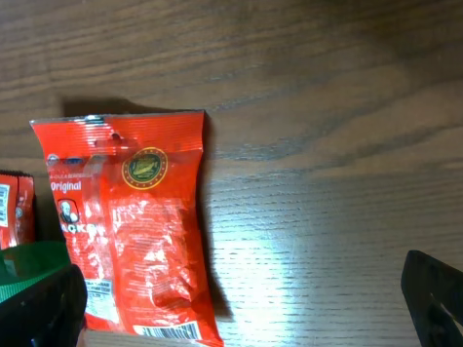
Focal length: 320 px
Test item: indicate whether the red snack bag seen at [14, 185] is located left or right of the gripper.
Left.

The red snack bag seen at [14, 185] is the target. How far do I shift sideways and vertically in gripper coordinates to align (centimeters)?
Move 17.1 centimeters left and 4.0 centimeters down.

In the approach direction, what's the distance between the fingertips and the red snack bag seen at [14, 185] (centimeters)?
Around 14.1 centimeters forward.

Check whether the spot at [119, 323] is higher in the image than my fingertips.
No.

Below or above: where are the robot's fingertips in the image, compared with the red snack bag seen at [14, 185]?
The robot's fingertips appear below the red snack bag seen at [14, 185] in the image.

